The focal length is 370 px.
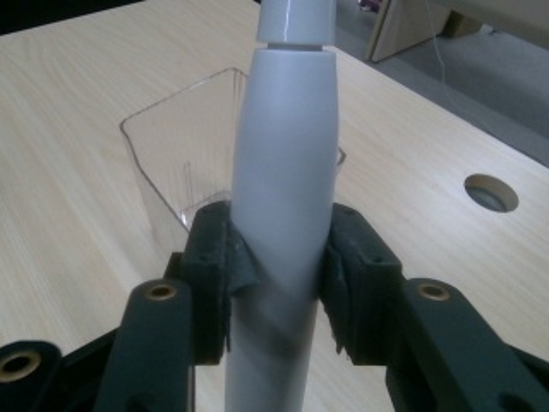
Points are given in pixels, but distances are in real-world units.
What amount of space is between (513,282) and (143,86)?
1.375 ft

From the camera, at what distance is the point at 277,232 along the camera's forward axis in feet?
0.28

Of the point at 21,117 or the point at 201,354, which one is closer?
the point at 201,354

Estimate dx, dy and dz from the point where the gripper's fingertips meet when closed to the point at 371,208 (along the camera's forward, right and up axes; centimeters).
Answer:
(23.6, 8.9, 0.4)

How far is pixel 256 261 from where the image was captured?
0.293 ft

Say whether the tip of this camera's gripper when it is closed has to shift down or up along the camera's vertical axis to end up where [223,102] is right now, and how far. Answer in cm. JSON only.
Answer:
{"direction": "up", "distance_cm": 8.3}

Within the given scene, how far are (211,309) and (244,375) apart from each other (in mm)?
43

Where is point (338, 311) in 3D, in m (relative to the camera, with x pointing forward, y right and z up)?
(0.084, 0.014, -0.023)

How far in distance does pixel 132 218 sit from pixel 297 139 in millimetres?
260

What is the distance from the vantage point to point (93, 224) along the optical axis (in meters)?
0.30

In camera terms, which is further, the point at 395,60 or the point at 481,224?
the point at 395,60

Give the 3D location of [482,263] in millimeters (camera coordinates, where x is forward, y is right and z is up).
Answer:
(327, 172, -48)

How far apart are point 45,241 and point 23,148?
0.12m

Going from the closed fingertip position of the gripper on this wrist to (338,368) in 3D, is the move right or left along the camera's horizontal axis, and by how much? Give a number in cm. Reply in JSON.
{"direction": "right", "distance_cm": 4.4}

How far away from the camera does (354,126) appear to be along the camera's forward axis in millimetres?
425

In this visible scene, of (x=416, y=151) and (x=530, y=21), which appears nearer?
(x=416, y=151)

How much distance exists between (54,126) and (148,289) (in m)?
0.38

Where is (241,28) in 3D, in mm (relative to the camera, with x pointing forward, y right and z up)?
(550, -50, 264)

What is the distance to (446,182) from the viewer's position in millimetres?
384

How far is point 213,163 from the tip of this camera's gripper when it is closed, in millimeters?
204

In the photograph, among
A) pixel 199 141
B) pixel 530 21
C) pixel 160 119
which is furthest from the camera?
pixel 530 21

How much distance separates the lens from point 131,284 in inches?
10.63

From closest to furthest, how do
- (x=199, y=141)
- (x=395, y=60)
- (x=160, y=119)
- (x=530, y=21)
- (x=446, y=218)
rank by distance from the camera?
(x=160, y=119) → (x=199, y=141) → (x=446, y=218) → (x=530, y=21) → (x=395, y=60)

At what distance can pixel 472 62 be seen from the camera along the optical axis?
6.295 ft

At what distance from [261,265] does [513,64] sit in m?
2.32

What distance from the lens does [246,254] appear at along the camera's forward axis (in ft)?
0.29

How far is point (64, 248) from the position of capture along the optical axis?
0.923 ft
